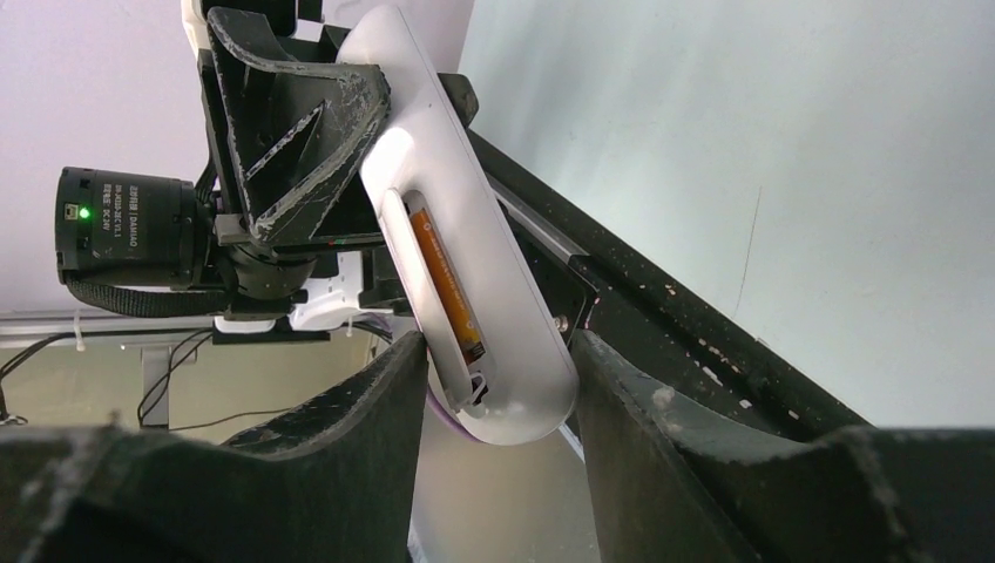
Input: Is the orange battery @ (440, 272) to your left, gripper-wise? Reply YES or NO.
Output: YES
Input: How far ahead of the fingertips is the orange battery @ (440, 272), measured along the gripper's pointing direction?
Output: That'd be 0.011 metres.
